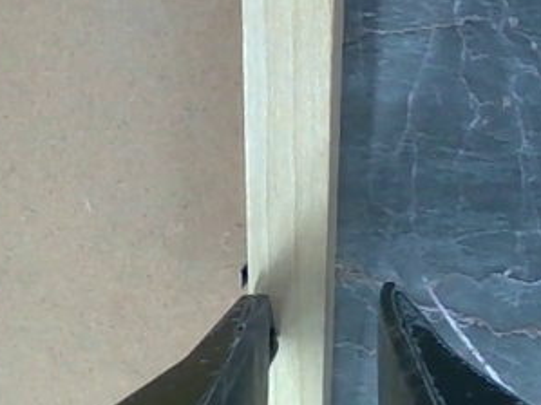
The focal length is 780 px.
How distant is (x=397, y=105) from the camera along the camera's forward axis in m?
0.146

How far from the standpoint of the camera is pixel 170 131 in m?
0.153

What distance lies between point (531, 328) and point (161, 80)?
90 millimetres

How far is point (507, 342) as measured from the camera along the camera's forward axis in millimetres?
162

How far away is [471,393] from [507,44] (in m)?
0.071

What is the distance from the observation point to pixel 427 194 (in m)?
0.152

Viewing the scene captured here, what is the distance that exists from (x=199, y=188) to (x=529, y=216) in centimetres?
6.5

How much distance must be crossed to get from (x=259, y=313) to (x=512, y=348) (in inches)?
2.53

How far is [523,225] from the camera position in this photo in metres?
0.151

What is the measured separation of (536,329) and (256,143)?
0.071 meters

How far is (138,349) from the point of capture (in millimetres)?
176

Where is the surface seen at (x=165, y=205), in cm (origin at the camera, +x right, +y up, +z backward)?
(-2.1, -0.1, -16.0)

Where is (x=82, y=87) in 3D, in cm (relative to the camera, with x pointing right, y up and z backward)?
(-3.5, 2.2, -15.2)

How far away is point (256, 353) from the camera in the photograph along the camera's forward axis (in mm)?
124

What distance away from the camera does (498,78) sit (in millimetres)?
140

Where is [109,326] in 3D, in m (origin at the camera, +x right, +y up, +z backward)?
(-0.035, -0.027, -0.175)

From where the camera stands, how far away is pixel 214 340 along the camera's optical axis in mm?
115

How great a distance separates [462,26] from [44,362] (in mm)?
118
